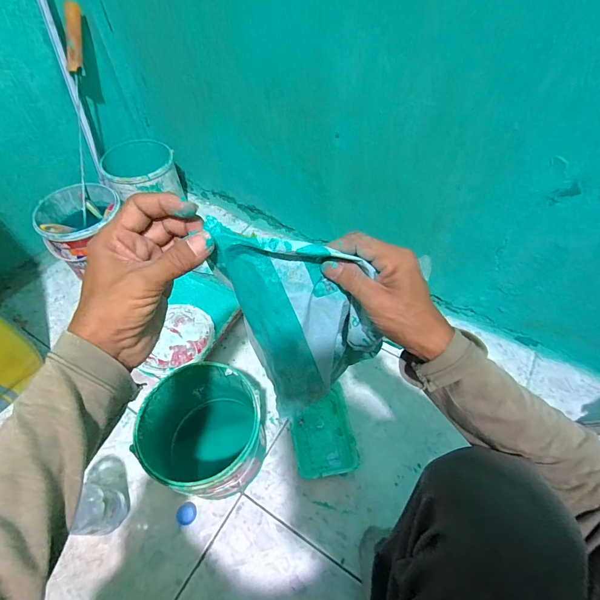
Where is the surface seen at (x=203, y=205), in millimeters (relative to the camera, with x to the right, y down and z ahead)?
(-306, -300, 1090)

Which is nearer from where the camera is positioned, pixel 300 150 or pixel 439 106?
pixel 439 106

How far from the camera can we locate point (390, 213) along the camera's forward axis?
2.481 feet

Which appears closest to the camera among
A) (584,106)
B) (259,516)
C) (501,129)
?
(584,106)

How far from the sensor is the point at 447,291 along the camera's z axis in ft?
2.68

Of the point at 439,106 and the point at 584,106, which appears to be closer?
the point at 584,106

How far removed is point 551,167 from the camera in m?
0.54

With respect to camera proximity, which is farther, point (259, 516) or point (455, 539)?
point (259, 516)

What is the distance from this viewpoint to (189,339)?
2.473ft

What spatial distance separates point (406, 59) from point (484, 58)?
0.12 m

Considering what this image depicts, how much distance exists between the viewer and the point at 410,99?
0.58m

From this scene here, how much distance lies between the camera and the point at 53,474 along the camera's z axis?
21.3 cm

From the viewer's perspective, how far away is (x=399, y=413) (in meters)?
0.71

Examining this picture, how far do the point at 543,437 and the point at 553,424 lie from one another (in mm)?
13

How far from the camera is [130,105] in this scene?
93.7 centimetres

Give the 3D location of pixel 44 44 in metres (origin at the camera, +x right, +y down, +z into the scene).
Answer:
(-0.549, -0.549, 0.741)

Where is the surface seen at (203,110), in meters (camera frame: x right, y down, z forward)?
(-0.239, -0.470, 0.856)

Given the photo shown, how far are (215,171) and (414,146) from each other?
0.59m

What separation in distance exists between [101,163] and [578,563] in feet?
3.74

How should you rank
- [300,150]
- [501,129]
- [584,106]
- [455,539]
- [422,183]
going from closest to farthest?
1. [455,539]
2. [584,106]
3. [501,129]
4. [422,183]
5. [300,150]

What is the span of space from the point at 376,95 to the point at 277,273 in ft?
1.58

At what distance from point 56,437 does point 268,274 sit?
7.18 inches

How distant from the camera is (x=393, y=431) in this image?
69.2 cm
